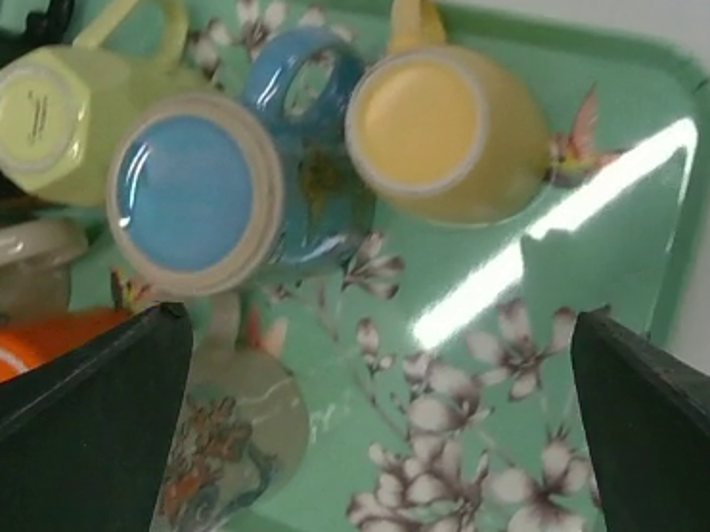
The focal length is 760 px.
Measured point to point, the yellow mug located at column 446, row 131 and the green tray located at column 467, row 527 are 220 mm apart.
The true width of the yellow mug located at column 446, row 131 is 71 mm.
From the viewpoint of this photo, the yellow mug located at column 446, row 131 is 283 mm away.
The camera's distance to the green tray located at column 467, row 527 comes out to 392 mm.
